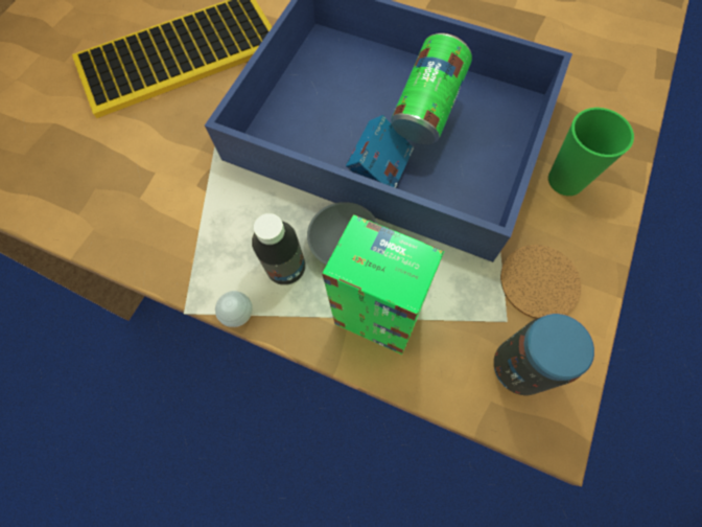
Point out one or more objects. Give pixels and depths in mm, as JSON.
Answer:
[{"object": "can", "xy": [431, 89], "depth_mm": 542}, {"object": "box", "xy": [379, 282], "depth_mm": 384}, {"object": "ball", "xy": [233, 308], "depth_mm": 517}, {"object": "jar", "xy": [544, 354], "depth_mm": 409}]

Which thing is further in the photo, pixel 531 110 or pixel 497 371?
pixel 531 110

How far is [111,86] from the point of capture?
682 mm

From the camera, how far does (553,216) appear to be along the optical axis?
59.6cm

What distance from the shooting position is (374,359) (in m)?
0.532

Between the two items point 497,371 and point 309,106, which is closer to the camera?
point 497,371

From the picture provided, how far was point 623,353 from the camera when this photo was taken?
133.4 centimetres

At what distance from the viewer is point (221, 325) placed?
55.4 cm

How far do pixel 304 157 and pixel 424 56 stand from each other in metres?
0.195

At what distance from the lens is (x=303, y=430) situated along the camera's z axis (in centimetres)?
128.4

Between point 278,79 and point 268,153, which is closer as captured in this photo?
point 268,153

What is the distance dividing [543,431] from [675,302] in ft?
3.948

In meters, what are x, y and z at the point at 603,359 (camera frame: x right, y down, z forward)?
(0.298, 0.113, 0.524)

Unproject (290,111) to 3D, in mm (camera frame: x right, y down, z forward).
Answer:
(-89, -226, 671)

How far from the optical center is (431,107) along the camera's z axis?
541 mm

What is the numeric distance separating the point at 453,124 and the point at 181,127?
0.401 meters

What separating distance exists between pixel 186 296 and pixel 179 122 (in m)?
0.275

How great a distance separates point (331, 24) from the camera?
72.5 cm
